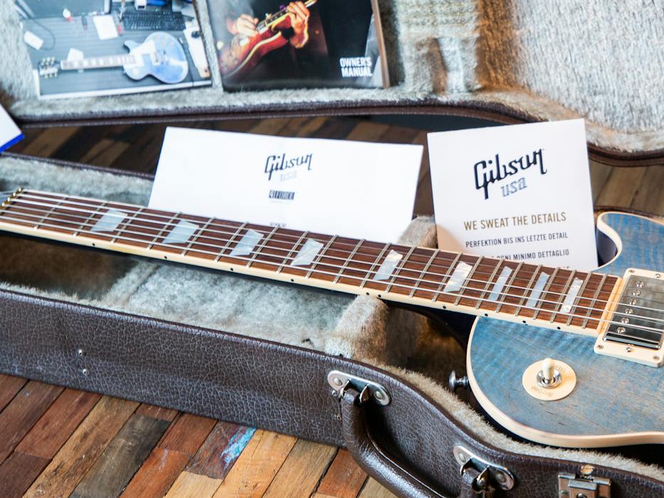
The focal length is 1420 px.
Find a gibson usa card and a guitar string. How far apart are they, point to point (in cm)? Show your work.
Gibson usa card: pixel (289, 181), depth ≈ 115.1 cm
Guitar string: pixel (362, 279), depth ≈ 105.9 cm
Difference in the image plane ≈ 9.9 cm
Depth difference = 115.1 − 105.9 = 9.2 cm
Total distance = √(difference in the image plane² + depth difference²) = √(9.9² + 9.2²) = 13.5 cm
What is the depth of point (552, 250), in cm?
108.5
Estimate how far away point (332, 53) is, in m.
1.194
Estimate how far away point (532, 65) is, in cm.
116.8
